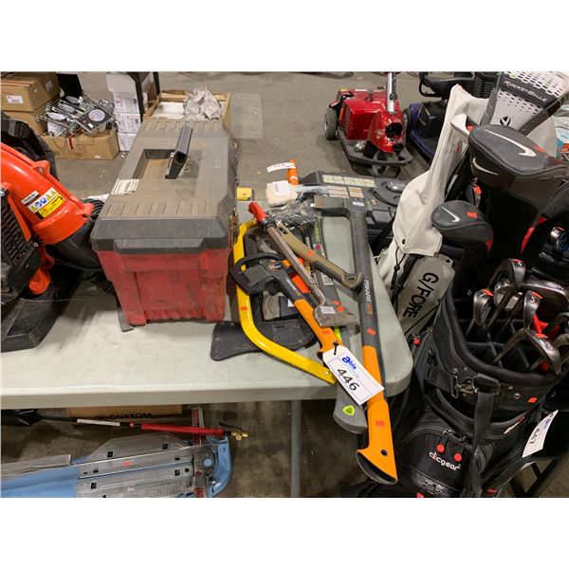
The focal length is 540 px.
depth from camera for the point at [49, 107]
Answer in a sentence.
The distance from the camera to the point at [49, 107] is 10.5 ft.
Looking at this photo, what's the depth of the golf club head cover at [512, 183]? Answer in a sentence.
The range from the camera to the golf club head cover at [512, 183] is 3.3 ft.
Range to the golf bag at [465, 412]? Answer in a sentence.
The scene depth at the golf bag at [465, 412] is 3.9 ft.
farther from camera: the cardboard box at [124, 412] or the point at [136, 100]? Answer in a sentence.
Between the cardboard box at [124, 412] and the point at [136, 100], the one lying at greater depth is the point at [136, 100].
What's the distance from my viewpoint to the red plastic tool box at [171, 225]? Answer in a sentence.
The estimated depth of the red plastic tool box at [171, 225] from the camera is 3.6 ft.
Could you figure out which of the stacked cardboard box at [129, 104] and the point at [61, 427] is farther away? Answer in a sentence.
Of the stacked cardboard box at [129, 104] and the point at [61, 427], the one sitting further away is the stacked cardboard box at [129, 104].
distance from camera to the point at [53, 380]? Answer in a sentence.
From where the picture was taken, the point at [53, 380] is about 3.8 ft away.
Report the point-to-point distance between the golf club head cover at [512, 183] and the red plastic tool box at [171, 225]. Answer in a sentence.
A straight line from the golf club head cover at [512, 183] to the red plastic tool box at [171, 225] would be 2.2 ft long.
